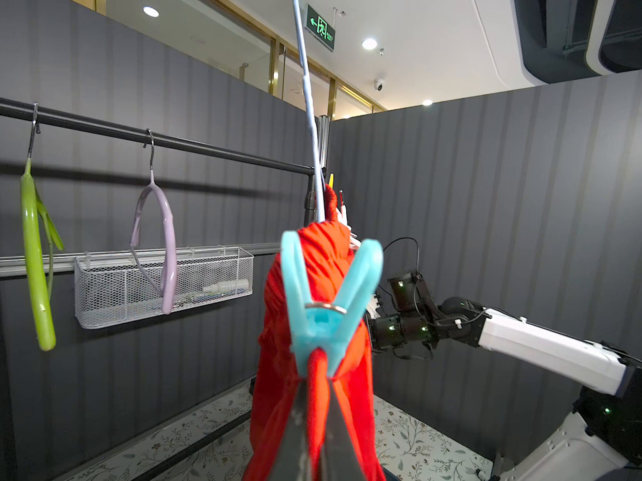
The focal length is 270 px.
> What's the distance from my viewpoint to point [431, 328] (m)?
about 0.501 m
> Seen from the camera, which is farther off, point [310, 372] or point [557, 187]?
point [557, 187]
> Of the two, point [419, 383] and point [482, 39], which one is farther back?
point [482, 39]
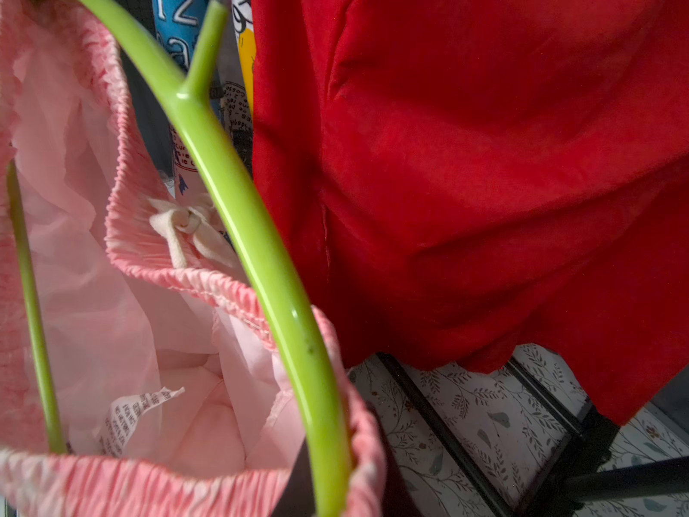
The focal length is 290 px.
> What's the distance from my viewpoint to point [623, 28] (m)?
about 0.127 m
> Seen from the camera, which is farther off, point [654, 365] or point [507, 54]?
point [654, 365]
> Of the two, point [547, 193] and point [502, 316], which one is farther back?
point [502, 316]
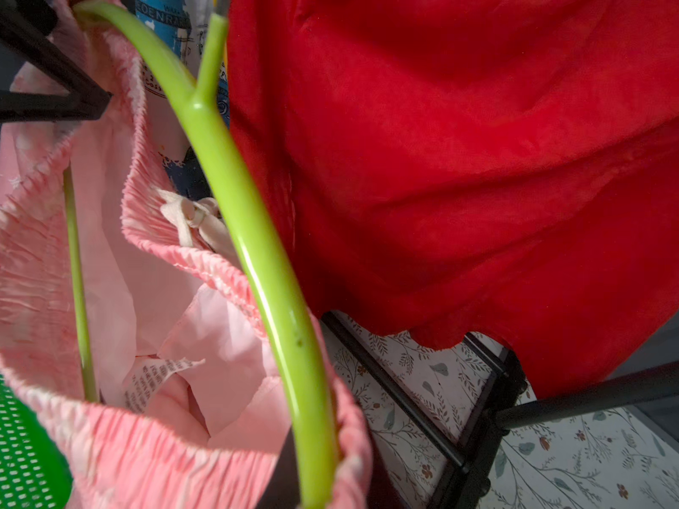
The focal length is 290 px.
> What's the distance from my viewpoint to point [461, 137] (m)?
about 0.181 m
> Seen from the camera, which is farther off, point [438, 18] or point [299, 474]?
point [438, 18]
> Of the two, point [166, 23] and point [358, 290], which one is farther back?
point [358, 290]
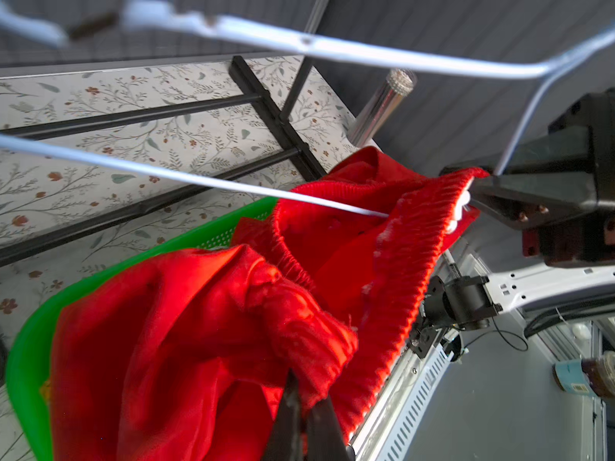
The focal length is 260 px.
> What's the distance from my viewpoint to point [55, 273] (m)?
about 0.324 m
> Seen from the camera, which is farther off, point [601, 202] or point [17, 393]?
point [17, 393]
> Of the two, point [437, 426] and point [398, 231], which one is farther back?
point [437, 426]
